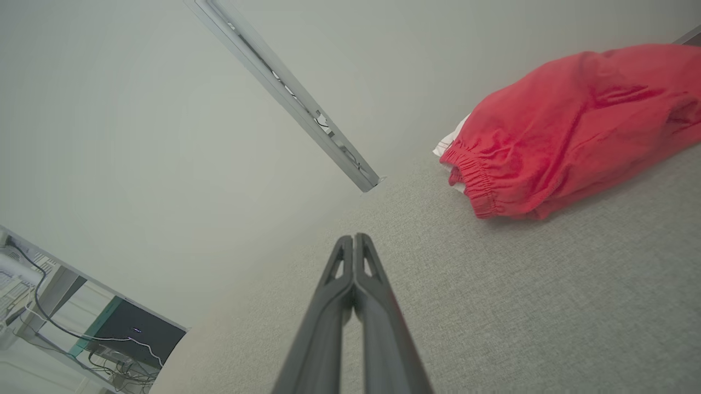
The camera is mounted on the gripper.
Question: Point (412, 106) closer than 0.3 metres to the lens?
Answer: no

Question: Work out how far point (152, 233) is from the camera's viewpoint. Use metres. Number only.
Answer: 0.897

Question: Tell me the distance from the viewpoint to point (566, 276). Use metres. Number only.
Answer: 0.183

Question: Point (493, 79) from point (566, 276), distance? Use metres. Number only.
Answer: 0.660

Question: Roughly how much farther back than point (564, 178) is point (72, 118)? Use metres. Number only.
Answer: 0.498

Question: Need the farther of point (493, 79) and point (145, 319) from the camera.
Answer: point (145, 319)

Question: distance point (152, 233) and point (412, 106)
Use metres. Number only.
Answer: 0.914

